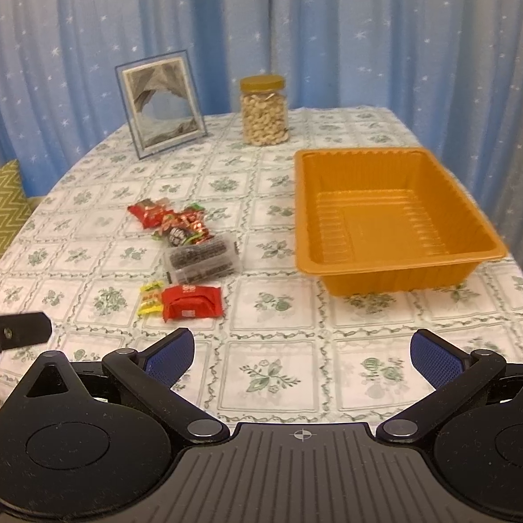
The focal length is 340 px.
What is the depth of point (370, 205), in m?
0.481
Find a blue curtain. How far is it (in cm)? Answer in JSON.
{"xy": [392, 32], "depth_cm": 75.5}
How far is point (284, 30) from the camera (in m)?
0.760
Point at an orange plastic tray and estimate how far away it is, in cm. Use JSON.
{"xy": [392, 215], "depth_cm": 46.4}
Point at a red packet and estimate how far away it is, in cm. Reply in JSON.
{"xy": [192, 302], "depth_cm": 32.6}
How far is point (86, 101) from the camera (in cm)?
86.0
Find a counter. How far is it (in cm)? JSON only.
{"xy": [285, 363], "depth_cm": 29.2}
